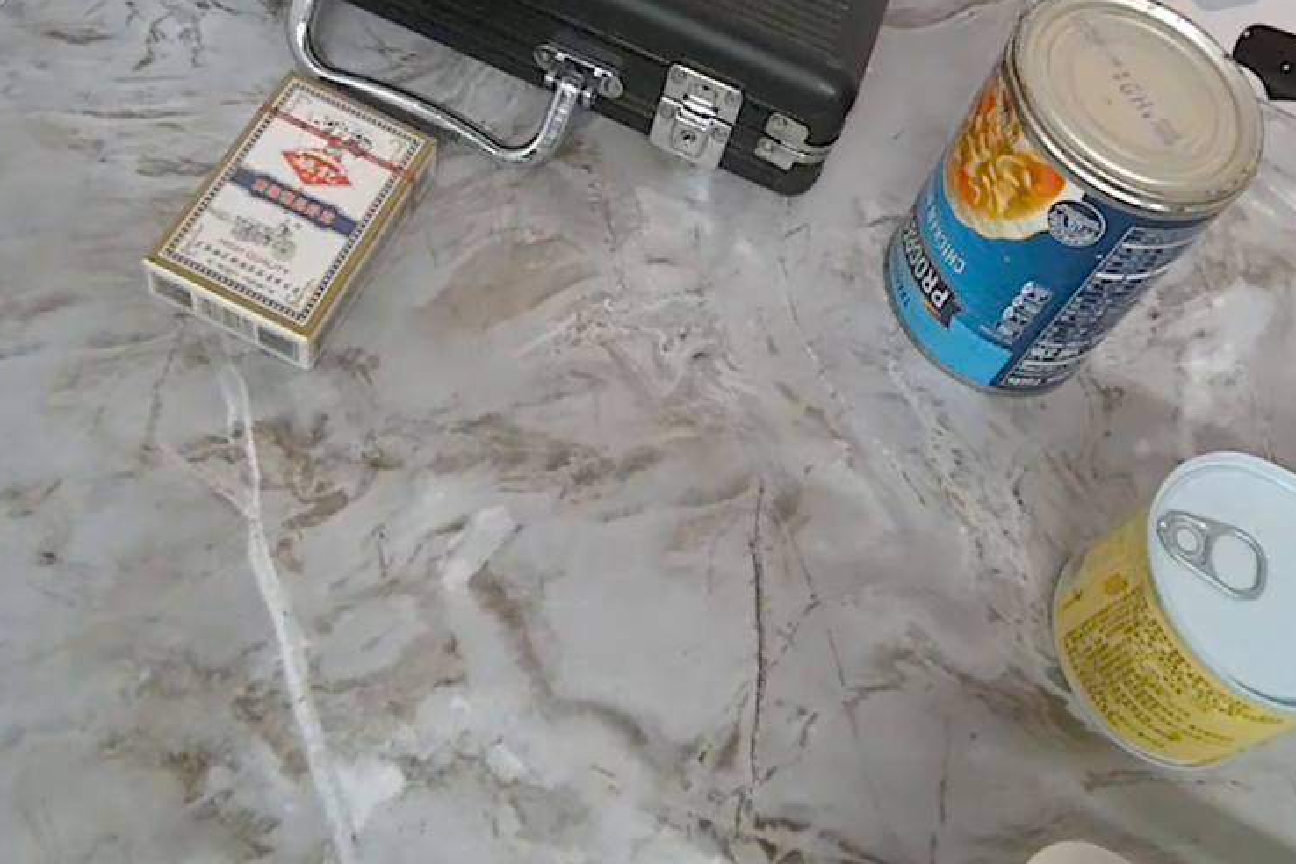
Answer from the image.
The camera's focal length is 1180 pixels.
Q1. If I'm looking through this camera, how far away is the navy can at 1101,153 in cm? No need to be exact. Spell it out.
A1. Thirty-five centimetres

Q2. Am I right that the navy can at 1101,153 is wider than 4 centimetres? (Y/N)
A2. Y

